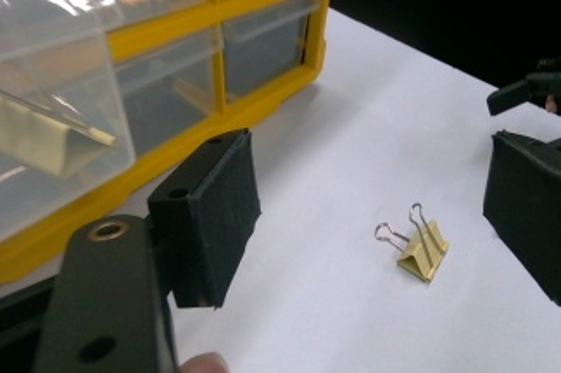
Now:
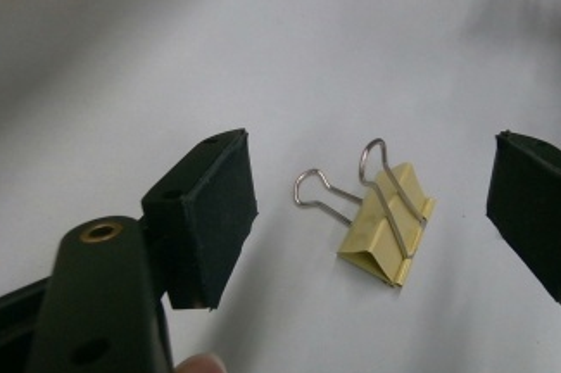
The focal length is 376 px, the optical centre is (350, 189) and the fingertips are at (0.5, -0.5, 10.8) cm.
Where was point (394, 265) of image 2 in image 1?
[426, 268]
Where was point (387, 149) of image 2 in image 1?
[422, 209]
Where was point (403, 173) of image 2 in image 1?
[431, 224]
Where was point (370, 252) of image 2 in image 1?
[413, 256]
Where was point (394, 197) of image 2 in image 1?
[426, 234]
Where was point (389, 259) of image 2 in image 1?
[423, 264]
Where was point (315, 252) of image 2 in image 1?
[385, 262]
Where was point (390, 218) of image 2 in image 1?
[424, 243]
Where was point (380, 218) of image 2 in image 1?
[419, 242]
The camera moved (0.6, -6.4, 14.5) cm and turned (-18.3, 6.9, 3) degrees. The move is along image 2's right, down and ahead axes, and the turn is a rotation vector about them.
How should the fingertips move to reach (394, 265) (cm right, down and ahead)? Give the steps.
In image 1: (426, 268)
Lens distortion: small
With the camera's turn undone = (426, 268) rotated by (18.3, -6.9, -3) degrees = (379, 143)
Shift in y = 143 - 265 = -122 px
Pixels from centre = 143 - 189 = -46 px
Depth = (focal length * move down - pixels from centre * move ahead) / shift = (376 * (-6.4) - (-46) * 14.5) / (-122) = (-2406.4 - (-667)) / (-122) = -1739.4 / (-122) = 14.3 cm
Right of the camera = (x - centre x) * depth / focal length = (394 - 350) * 14.3 / 376 = 1.7 cm
Down from the camera = (y - centre y) * depth / focal length = (265 - 189) * 14.3 / 376 = 2.9 cm
Offset = (right, down, depth) - fingertips = (1.7, 2.9, 14.3) - (0.5, -0.5, 10.8) = (1.2, 3.4, 3.5) cm
Would the fingertips close on that exact spot? no
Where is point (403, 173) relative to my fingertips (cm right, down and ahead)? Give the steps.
In image 1: (431, 224)
Lens distortion: small
With the camera's turn undone = (431, 224) rotated by (18.3, -6.9, -3) degrees = (384, 100)
Shift in y = 100 - 173 = -73 px
Pixels from centre = 100 - 189 = -89 px
Depth = (focal length * move down - pixels from centre * move ahead) / shift = (376 * (-6.4) - (-89) * 14.5) / (-73) = (-2406.4 - (-1290.5)) / (-73) = -1115.9 / (-73) = 15.3 cm
Right of the camera = (x - centre x) * depth / focal length = (403 - 350) * 15.3 / 376 = 2.2 cm
Down from the camera = (y - centre y) * depth / focal length = (173 - 189) * 15.3 / 376 = -0.7 cm
Offset = (right, down, depth) - fingertips = (2.2, -0.7, 15.3) - (0.5, -0.5, 10.8) = (1.7, -0.2, 4.5) cm
Would the fingertips close on that exact spot? no
